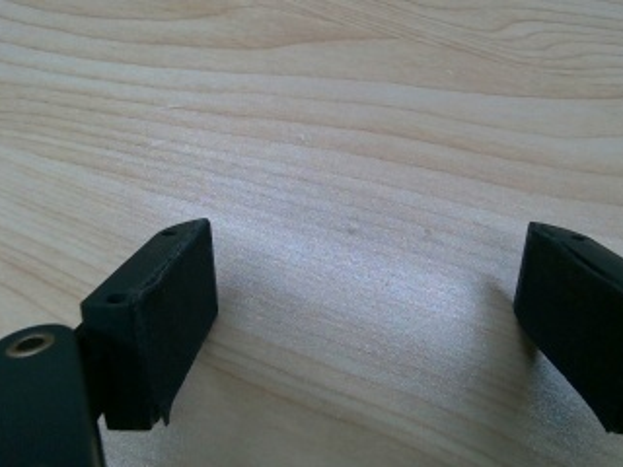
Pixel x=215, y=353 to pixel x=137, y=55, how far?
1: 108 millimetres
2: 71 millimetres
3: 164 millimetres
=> 1: 108 millimetres
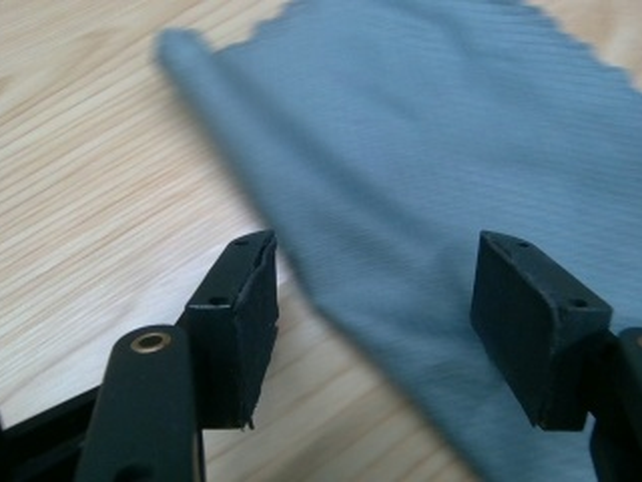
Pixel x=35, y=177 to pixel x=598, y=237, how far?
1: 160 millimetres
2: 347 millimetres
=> 1: 160 millimetres
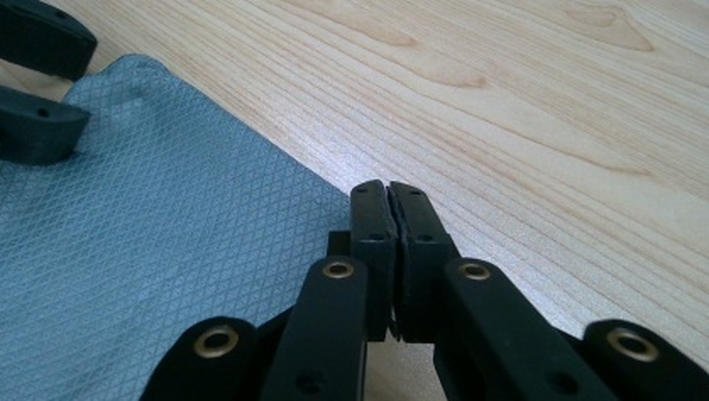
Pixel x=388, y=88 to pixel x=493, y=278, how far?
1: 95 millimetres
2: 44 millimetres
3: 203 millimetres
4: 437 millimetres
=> 1: 95 millimetres
